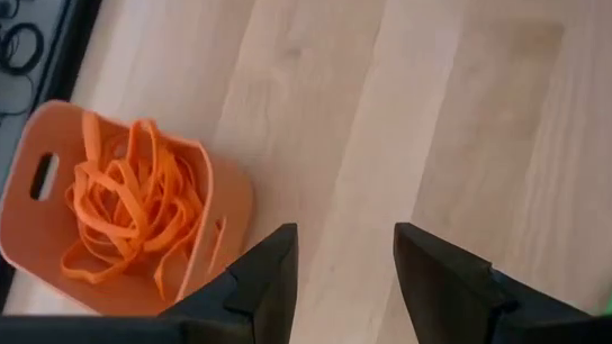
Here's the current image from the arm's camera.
What's the depth to the spot at x=144, y=79?
28.5 cm
What's the depth to the spot at x=146, y=278?
22.1 cm
What's the depth to the spot at x=595, y=150?
16.7 cm
What's the depth to the spot at x=293, y=136?
22.8 cm
What's the depth to the spot at x=186, y=12?
28.0 cm
What's the depth to the spot at x=180, y=243?
21.5 cm
Along the viewing direction, how far away is the spot at x=312, y=16?
23.8 cm
